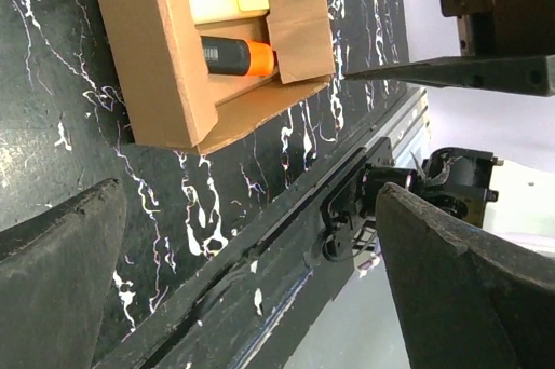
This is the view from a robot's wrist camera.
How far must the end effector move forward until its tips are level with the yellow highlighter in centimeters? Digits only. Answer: 19.9
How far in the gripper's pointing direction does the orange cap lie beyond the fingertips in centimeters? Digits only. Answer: 20.0
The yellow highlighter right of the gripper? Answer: no
